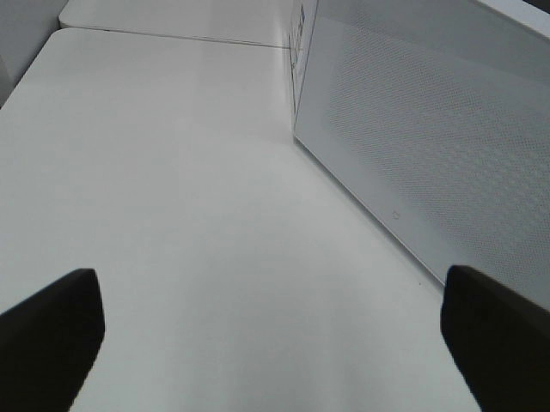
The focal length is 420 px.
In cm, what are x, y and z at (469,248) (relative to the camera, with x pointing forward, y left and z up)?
(36.1, -16.6, -5.2)

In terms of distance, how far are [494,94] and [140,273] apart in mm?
329

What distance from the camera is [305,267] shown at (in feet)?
1.37

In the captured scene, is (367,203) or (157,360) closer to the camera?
(157,360)

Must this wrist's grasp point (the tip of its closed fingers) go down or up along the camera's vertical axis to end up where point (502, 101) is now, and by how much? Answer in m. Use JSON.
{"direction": "up", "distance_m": 0.090}

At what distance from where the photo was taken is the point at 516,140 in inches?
11.56

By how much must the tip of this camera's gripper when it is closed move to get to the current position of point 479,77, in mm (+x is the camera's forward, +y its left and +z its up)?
(181, -145, 109)

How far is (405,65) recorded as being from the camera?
354 millimetres

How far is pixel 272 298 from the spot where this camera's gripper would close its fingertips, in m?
0.28

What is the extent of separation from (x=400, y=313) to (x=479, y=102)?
199mm

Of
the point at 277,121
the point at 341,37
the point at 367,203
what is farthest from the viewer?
the point at 277,121

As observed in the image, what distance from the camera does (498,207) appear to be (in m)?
0.32

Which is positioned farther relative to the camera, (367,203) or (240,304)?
(367,203)

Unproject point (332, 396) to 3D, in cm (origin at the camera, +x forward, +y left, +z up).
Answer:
(33.6, -4.6, -16.5)

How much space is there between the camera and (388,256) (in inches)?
17.20

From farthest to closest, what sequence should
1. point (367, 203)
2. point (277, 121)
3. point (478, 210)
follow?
point (277, 121) → point (367, 203) → point (478, 210)

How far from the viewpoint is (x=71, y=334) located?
0.10 metres

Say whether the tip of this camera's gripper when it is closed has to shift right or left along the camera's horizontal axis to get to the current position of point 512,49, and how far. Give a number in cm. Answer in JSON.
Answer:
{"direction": "right", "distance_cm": 15.4}

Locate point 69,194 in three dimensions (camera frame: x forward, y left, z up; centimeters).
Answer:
(45.7, 21.8, -0.8)

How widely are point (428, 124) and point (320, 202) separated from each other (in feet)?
0.53

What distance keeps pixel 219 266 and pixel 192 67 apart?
362 mm

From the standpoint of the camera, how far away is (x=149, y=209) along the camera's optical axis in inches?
17.81

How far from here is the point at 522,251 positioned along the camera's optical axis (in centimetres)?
31.8

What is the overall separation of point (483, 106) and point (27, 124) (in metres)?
0.51

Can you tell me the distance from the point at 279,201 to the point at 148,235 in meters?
0.14

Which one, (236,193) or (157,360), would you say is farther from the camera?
(236,193)

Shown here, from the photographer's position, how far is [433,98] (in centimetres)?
34.1
